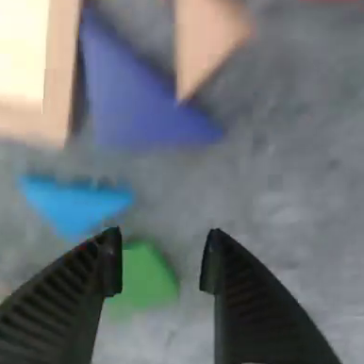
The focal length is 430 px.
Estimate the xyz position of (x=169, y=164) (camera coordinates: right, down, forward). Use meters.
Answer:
(-0.005, -0.007, 0.174)

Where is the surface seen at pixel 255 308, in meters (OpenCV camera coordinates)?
(0.016, 0.028, 0.097)

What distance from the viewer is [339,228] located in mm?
189

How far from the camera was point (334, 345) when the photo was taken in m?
0.224

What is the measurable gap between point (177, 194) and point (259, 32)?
0.071 metres

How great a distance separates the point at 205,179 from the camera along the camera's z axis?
17.7cm

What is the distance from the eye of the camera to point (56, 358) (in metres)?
0.080

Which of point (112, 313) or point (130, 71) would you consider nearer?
point (130, 71)

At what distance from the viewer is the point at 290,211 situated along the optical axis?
0.185m

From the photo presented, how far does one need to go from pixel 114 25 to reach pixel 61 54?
2.1cm

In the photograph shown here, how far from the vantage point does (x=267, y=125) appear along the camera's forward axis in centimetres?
16.6

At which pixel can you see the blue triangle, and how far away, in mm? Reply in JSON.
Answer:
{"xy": [75, 202], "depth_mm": 174}

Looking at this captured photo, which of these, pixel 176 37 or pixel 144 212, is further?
pixel 144 212

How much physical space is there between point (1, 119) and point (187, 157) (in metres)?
0.074

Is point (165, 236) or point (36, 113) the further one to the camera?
point (165, 236)

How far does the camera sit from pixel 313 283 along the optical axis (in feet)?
0.668

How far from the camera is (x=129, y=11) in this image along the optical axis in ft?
0.479

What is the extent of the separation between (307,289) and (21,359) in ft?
0.506
